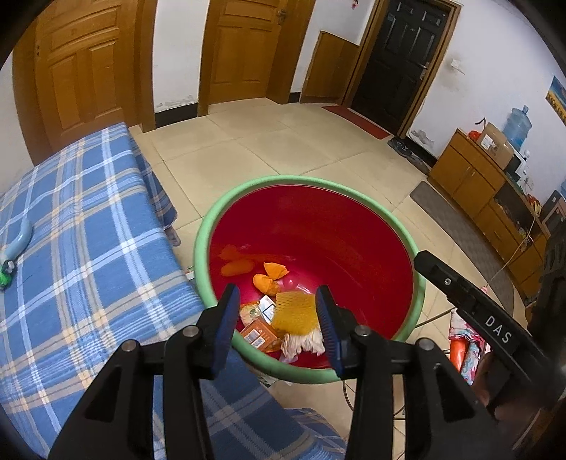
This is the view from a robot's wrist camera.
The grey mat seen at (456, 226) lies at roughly 126.9 centimetres from the camera.
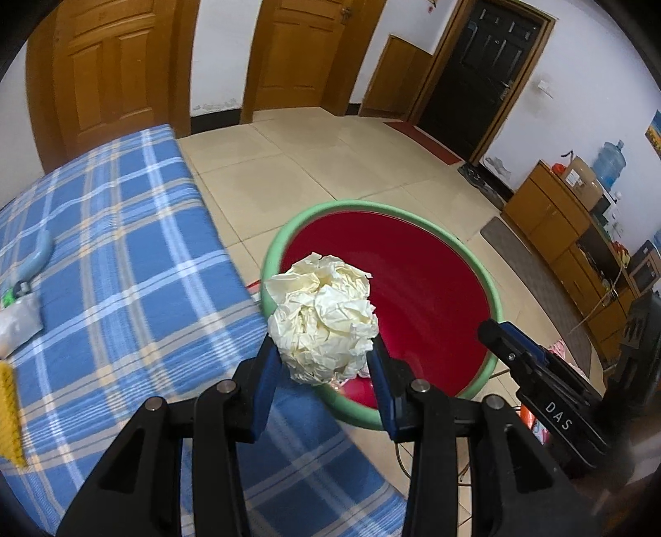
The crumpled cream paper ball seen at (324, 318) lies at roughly 10.3 centimetres from the camera.
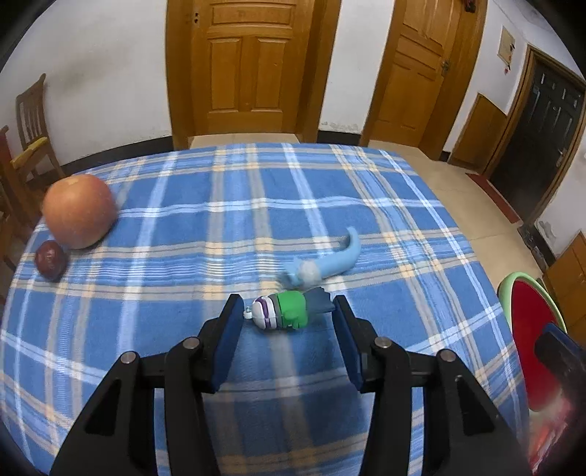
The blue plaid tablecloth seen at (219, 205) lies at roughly 19.3 centimetres from the camera.
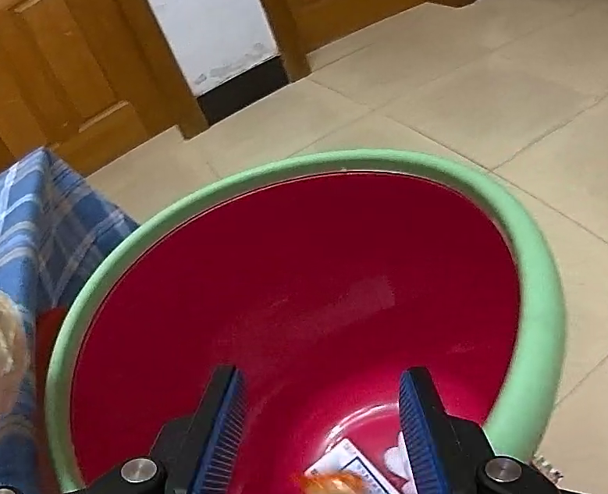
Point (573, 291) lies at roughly 73.5 centimetres from the camera.
